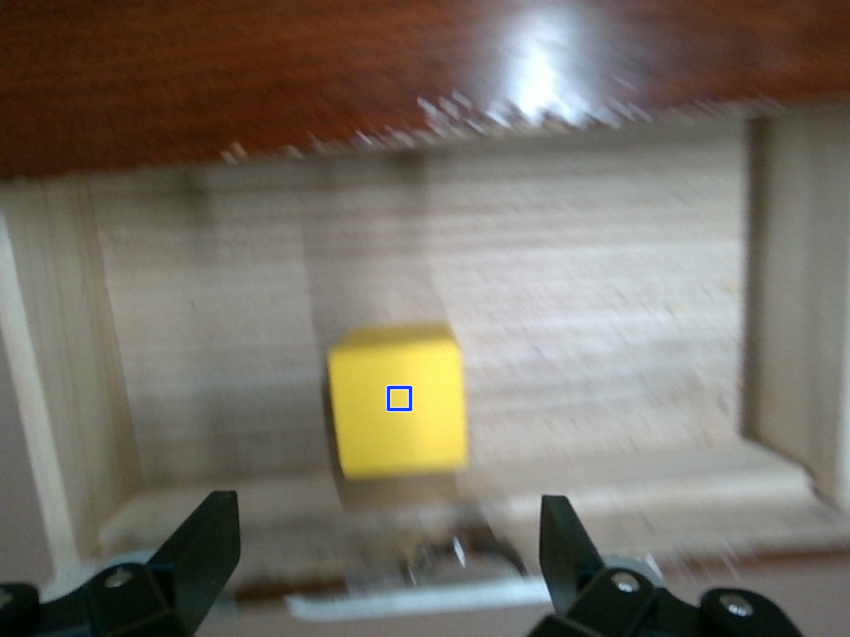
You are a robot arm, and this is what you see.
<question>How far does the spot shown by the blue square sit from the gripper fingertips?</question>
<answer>4.4 cm</answer>
